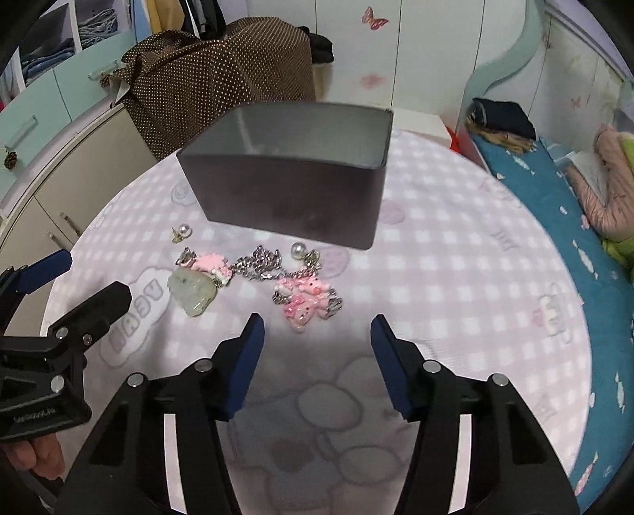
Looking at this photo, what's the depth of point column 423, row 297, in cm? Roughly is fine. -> The camera is separated from point column 423, row 297 by 14cm.
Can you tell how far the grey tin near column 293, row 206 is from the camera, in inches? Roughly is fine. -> In this image, the depth of the grey tin near column 293, row 206 is roughly 6in.
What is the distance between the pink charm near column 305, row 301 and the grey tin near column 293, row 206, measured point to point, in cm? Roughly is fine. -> Straight-line distance, the pink charm near column 305, row 301 to the grey tin near column 293, row 206: 6cm.
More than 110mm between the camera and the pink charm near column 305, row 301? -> yep
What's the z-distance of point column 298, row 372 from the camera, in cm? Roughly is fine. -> Looking through the camera, point column 298, row 372 is about 12cm away.
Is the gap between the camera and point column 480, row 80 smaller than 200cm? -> yep
